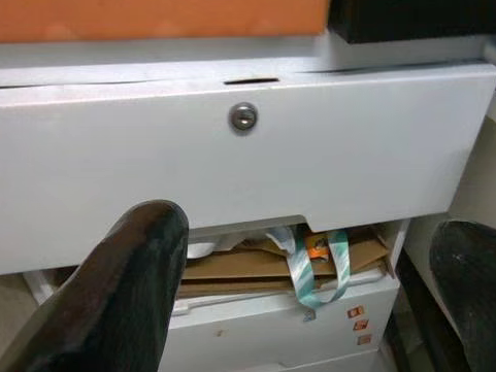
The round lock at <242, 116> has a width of 2.0 centimeters.
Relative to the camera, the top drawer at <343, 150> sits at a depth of 33.4 centimeters.
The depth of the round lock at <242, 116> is 29.4 centimeters.
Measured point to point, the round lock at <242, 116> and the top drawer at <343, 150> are 8.9 centimeters apart.
